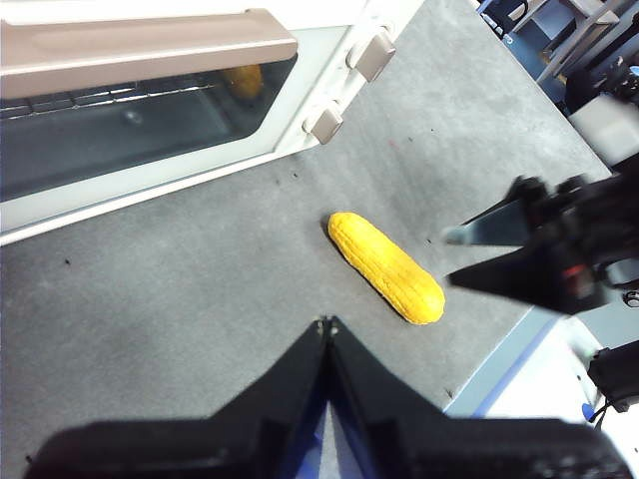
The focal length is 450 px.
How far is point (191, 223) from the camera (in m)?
0.37
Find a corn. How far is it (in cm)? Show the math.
Position in the image: (406, 286)
Endpoints: (334, 214), (438, 318)
Size in pixels = sqrt((438 - 334)^2 + (318 - 214)^2) = 147 px
Actual size: about 13.5 cm
Distance from the camera = focal length * actual size / size in pixels = 450 * 13.5 / 147 = 41.3 cm
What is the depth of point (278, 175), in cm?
43.9
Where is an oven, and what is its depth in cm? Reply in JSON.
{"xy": [114, 69], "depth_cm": 16.8}
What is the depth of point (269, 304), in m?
0.37
